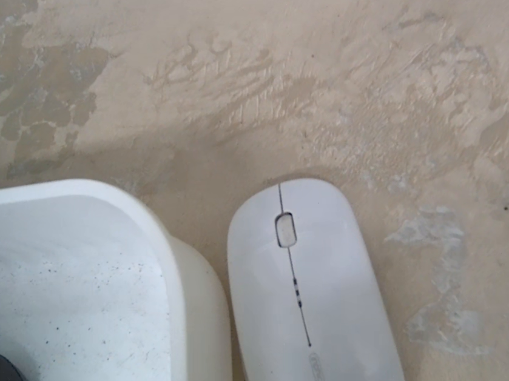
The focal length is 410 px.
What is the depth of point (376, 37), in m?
0.202
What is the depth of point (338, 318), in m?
0.152
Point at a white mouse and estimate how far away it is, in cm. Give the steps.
Position in the image: (320, 357)
Endpoints: (240, 347), (382, 305)
Size in the image = sqrt((382 - 240)^2 + (347 - 305)^2) = 148 px
Actual size: about 5.7 cm
Distance from the camera = focal length * actual size / size in the image = 410 * 5.7 / 148 = 15.8 cm
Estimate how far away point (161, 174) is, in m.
0.219
